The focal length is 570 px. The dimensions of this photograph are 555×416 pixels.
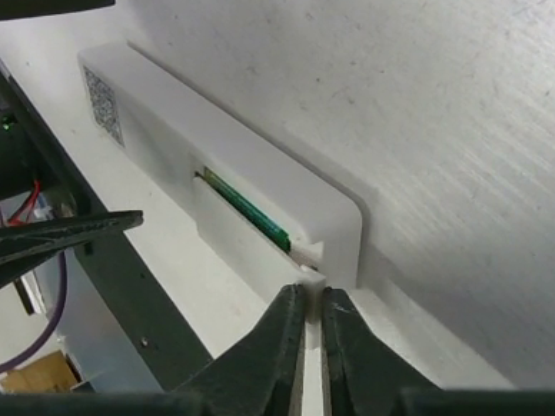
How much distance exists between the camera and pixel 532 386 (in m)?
0.124

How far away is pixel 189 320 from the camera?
32.4 centimetres

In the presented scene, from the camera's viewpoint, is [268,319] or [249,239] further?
[249,239]

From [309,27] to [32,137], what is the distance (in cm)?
35.2

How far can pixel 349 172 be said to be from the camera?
0.499 feet

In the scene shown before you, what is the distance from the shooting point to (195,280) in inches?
11.35

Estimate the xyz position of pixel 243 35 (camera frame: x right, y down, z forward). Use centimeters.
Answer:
(-1.0, -5.1, 16.9)

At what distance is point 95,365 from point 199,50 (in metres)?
0.606

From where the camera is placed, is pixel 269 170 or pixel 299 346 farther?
pixel 269 170

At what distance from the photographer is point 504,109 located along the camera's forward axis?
105 millimetres

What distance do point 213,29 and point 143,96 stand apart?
0.034 meters

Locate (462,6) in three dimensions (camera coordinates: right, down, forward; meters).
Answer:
(0.035, -0.038, 0.105)

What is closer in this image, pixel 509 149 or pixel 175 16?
pixel 509 149

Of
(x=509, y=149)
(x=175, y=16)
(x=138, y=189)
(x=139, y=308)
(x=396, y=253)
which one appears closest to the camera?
(x=509, y=149)

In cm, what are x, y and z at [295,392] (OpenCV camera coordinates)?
(0.3, 3.5, 10.4)

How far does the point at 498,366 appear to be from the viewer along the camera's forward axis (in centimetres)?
13.1

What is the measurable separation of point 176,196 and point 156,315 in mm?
192

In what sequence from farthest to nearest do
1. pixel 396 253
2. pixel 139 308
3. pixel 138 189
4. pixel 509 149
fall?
pixel 139 308
pixel 138 189
pixel 396 253
pixel 509 149

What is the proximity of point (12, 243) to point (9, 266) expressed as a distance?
2.0cm

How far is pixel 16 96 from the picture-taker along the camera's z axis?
46.8 centimetres

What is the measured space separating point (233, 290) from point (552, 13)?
0.611 feet

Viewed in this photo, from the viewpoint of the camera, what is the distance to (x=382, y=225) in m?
0.148

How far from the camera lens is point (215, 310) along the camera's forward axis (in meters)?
0.281
